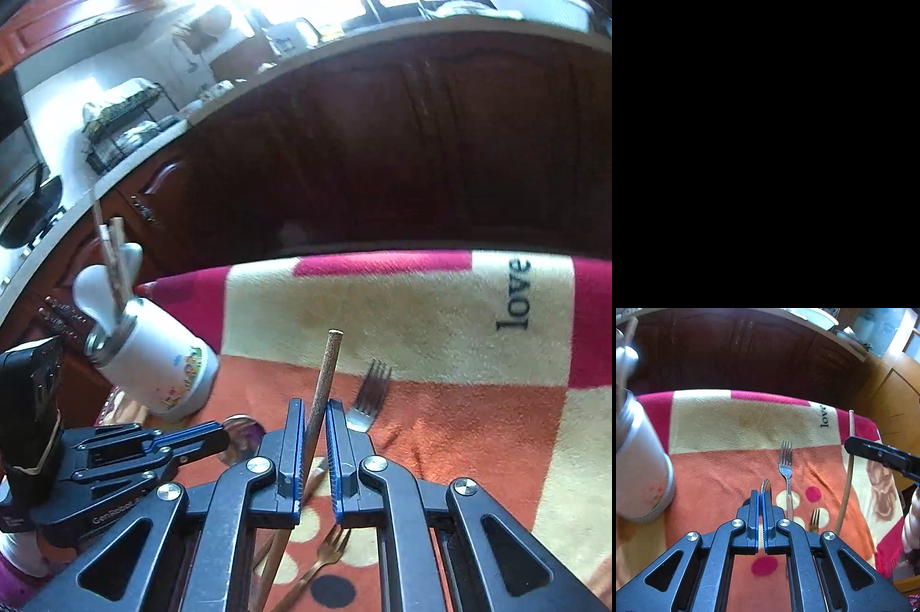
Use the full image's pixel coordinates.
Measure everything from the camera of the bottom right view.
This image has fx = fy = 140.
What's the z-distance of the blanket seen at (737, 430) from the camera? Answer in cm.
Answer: 22.2 cm
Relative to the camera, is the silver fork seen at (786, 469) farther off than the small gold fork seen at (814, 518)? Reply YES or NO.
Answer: YES
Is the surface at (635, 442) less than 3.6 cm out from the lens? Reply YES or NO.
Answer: NO
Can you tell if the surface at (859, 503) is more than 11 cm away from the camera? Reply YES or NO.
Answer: YES
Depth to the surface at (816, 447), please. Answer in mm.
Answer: 274 mm
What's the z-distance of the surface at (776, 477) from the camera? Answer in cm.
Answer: 22.1 cm
